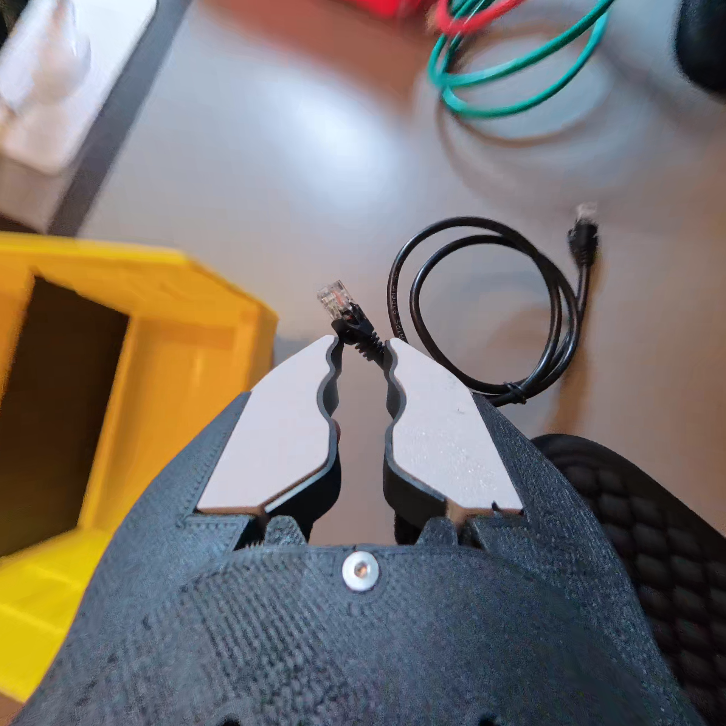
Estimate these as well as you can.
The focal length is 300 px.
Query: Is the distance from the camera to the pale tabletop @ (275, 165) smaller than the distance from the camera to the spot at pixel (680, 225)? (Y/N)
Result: N
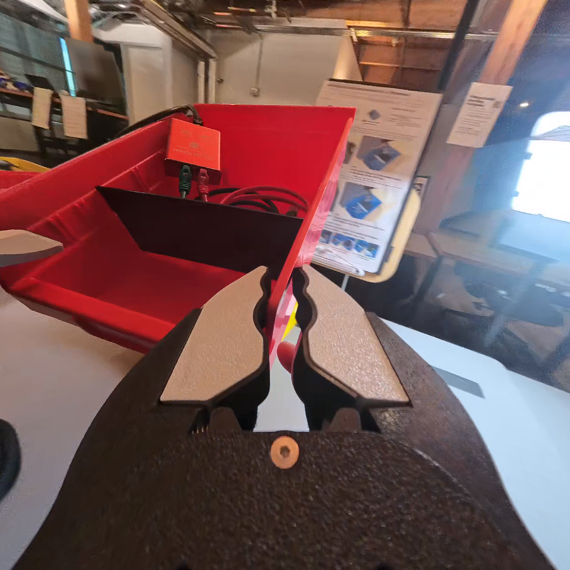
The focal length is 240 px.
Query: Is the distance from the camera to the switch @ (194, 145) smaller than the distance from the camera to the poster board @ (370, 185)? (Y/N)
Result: Y
